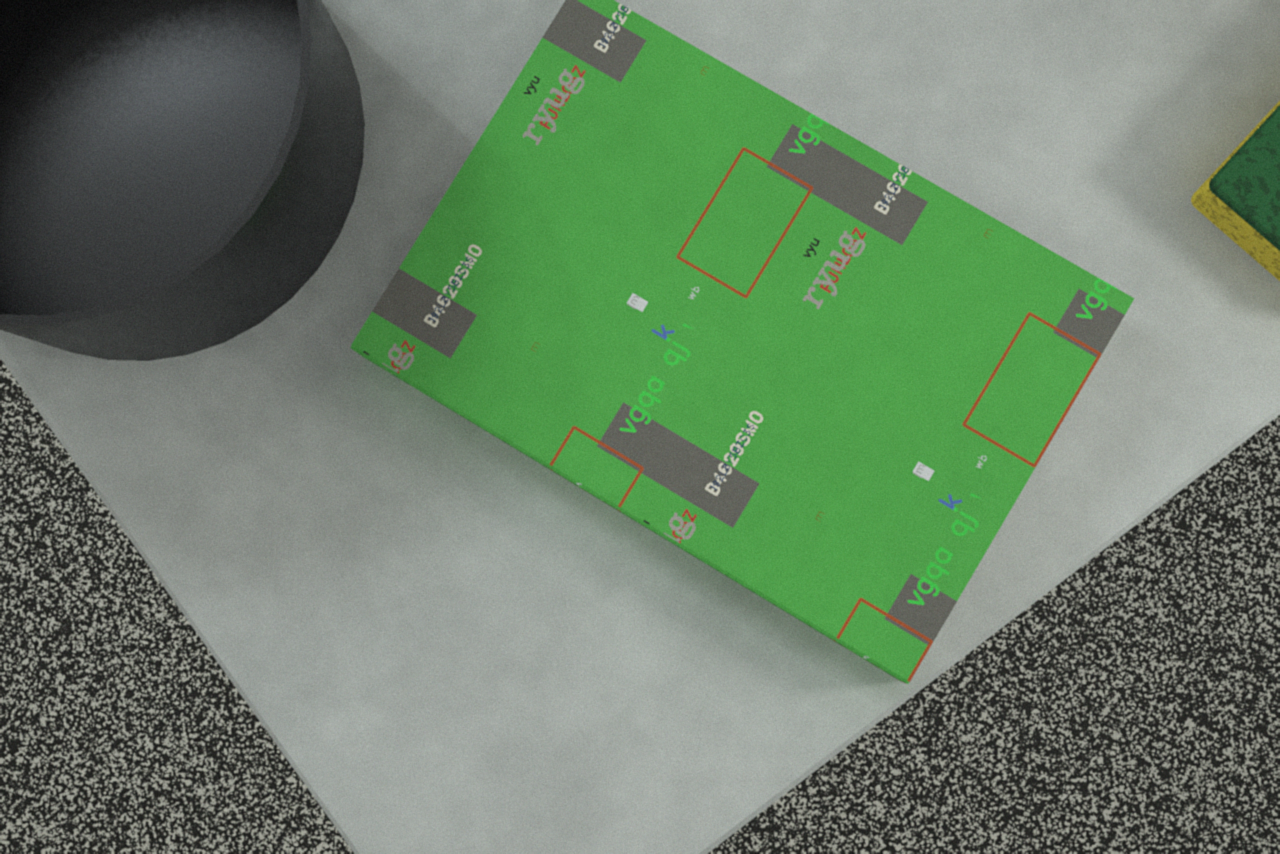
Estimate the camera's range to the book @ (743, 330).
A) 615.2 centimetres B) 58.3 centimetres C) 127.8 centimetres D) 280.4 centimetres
B
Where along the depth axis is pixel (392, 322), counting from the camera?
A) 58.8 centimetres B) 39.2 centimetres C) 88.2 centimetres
A
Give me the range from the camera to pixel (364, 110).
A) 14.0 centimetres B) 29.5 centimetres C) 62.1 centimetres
C
